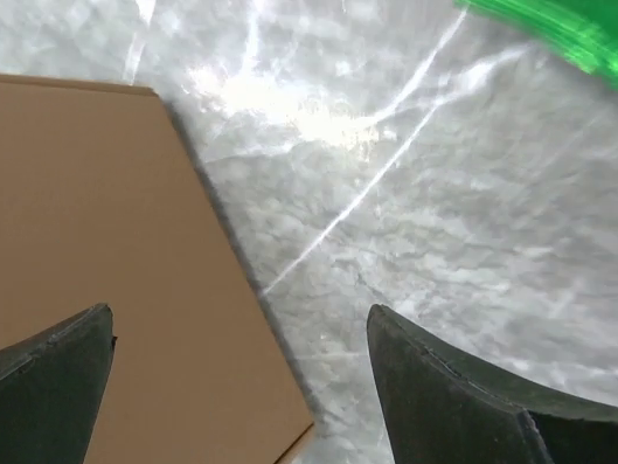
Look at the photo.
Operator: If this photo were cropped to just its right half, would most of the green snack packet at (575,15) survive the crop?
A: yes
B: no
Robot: A
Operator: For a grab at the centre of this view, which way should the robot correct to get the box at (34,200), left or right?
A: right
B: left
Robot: B
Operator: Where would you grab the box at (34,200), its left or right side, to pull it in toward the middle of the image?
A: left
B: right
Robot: B
